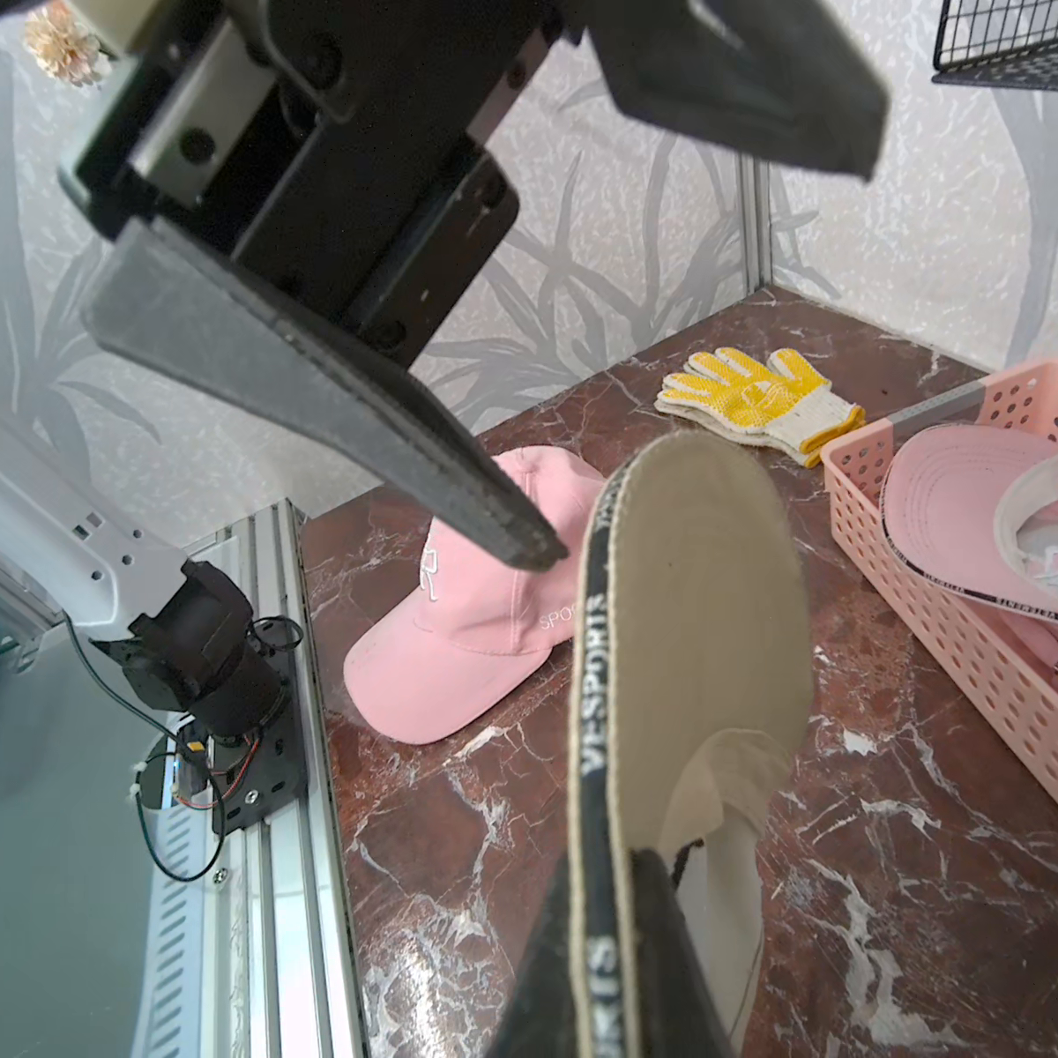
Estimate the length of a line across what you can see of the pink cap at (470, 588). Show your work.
Physical size ≈ 12.4 cm
Edges: (422, 558), (556, 644)
Size in pixels = √((556 - 422)² + (644 - 558)²) = 159 px
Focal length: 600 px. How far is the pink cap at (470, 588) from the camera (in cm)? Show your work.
Distance = focal length · physical size / size in pixels = 600 · 12.4 / 159 = 46.8 cm
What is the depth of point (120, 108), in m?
0.100
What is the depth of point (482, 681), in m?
0.472
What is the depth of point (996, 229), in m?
0.570
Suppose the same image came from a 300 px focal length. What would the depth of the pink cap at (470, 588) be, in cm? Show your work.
Distance = focal length · physical size / size in pixels = 300 · 12.4 / 159 = 23.4 cm
